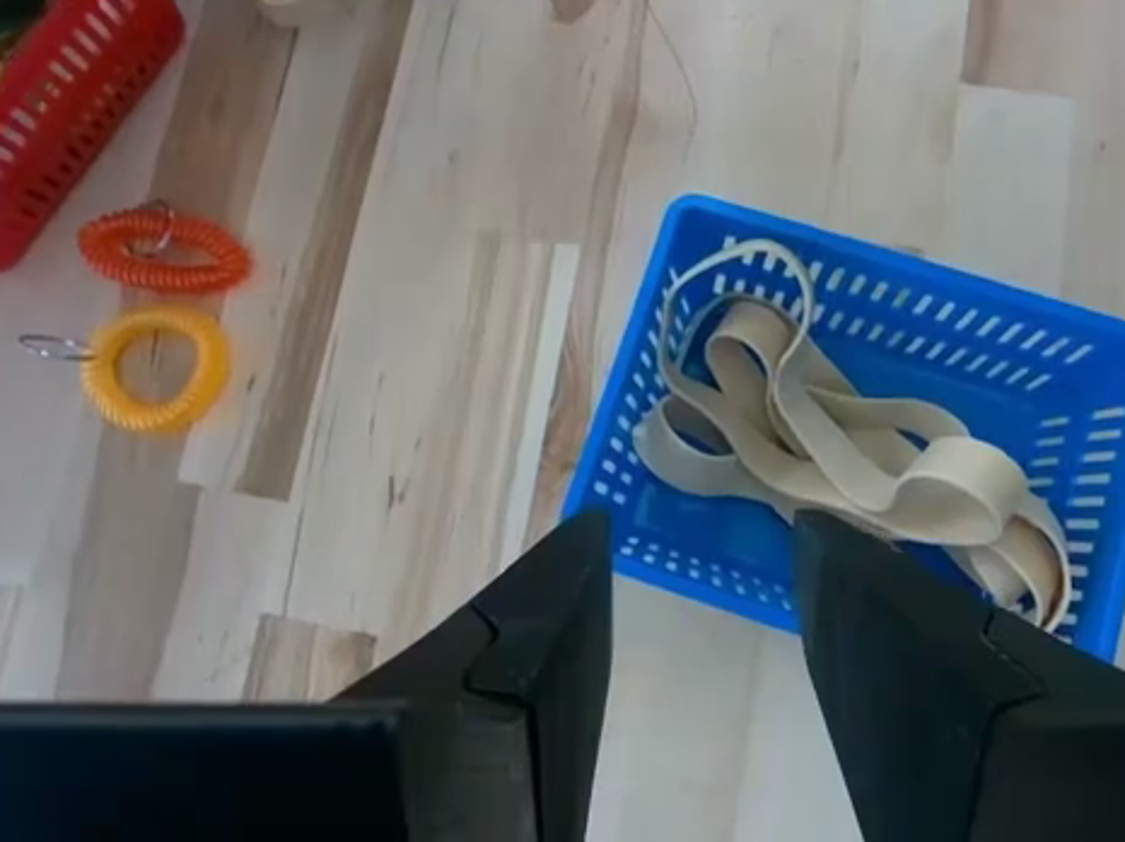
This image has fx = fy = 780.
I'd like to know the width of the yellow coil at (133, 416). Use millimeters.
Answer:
54 millimeters
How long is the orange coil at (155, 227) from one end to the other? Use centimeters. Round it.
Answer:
6 centimeters
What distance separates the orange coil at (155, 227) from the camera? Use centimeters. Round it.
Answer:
30 centimeters
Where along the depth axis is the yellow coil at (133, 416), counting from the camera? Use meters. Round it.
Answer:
0.29 meters
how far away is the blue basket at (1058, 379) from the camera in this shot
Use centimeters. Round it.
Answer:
25 centimeters
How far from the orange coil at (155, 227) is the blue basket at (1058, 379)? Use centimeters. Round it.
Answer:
33 centimeters
